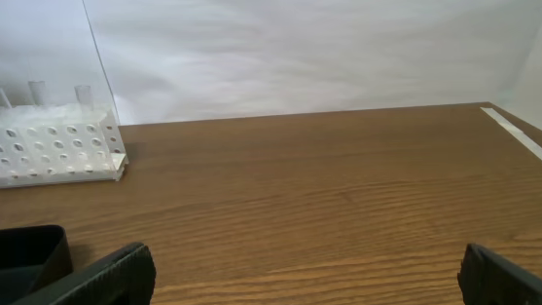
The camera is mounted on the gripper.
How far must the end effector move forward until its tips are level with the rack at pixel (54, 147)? 25.8cm
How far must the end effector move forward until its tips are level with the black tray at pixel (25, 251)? 11.8cm
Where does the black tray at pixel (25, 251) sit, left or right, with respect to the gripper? left
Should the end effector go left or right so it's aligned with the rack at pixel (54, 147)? left
